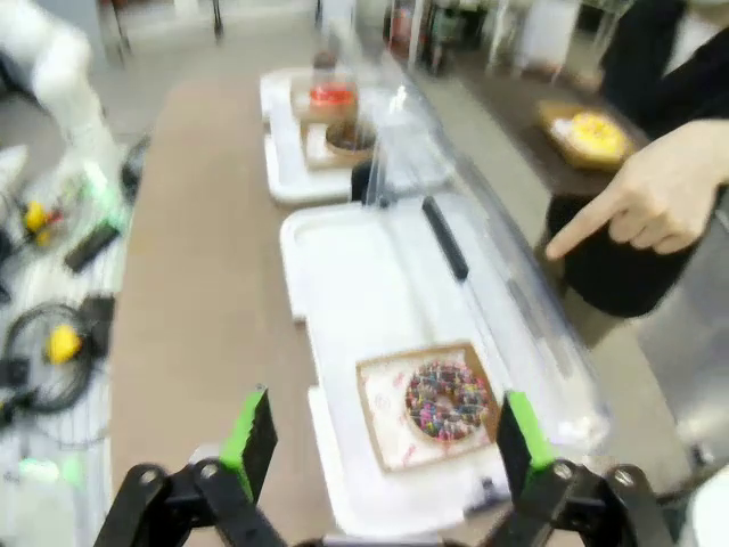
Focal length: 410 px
The distance of the sprinkle donut located at (447,398) from the point at (279,213) is about 382 mm.
Weighing the point at (174,299) against the sprinkle donut located at (447,398) for camera distance, the nearer is the sprinkle donut located at (447,398).
Between the point at (108,256) and the point at (140,160), the object deeper in the scene is the point at (140,160).
With the point at (426,308) set to zero depth, the point at (279,213) sits at 97 mm.
